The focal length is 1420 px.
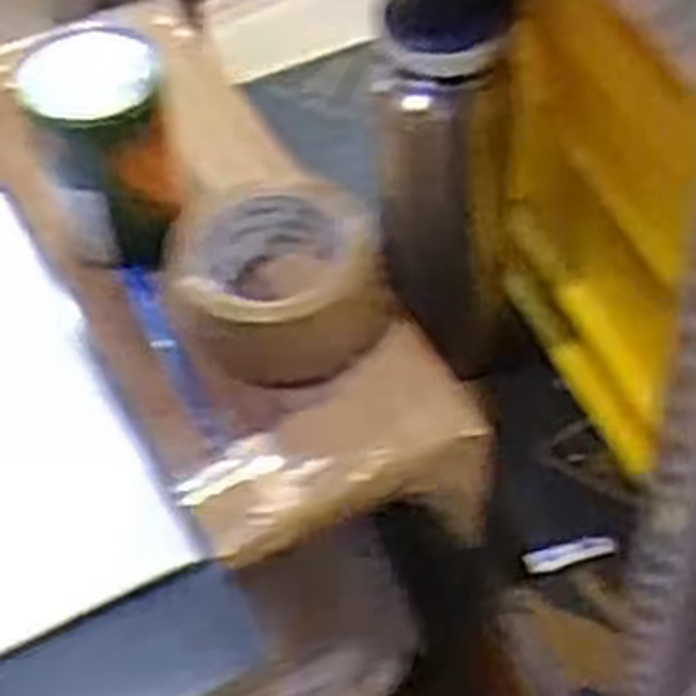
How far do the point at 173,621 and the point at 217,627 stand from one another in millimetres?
20

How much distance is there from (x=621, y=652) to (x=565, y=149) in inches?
10.64

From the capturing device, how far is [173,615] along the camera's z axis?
0.641 m

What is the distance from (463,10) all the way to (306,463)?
0.797ft

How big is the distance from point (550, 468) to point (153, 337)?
0.250m

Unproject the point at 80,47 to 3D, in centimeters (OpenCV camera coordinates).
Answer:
(-13.7, -15.4, 73.2)

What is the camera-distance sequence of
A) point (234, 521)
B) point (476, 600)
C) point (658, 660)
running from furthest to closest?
point (476, 600) → point (234, 521) → point (658, 660)

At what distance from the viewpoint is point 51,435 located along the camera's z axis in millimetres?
909

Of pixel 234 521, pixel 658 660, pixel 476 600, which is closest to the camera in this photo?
pixel 658 660

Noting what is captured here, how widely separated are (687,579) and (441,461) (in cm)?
18.1

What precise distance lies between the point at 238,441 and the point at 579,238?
0.801 ft

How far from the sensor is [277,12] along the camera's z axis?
8.689ft

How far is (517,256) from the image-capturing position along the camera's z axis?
0.849m

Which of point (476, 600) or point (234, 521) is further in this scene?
point (476, 600)

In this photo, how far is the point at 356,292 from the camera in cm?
74.3

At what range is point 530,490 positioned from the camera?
2.808 feet

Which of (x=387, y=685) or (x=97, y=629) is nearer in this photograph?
(x=97, y=629)

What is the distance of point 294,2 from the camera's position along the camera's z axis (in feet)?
8.743

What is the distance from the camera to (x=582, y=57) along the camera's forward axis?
0.747 metres

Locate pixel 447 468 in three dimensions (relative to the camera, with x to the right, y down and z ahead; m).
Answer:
(0.050, 0.060, 0.710)

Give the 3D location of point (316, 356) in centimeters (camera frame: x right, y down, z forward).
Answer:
(-1.6, 0.4, 73.7)

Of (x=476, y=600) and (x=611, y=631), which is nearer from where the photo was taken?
(x=611, y=631)

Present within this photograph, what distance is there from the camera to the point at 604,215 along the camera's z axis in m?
0.799
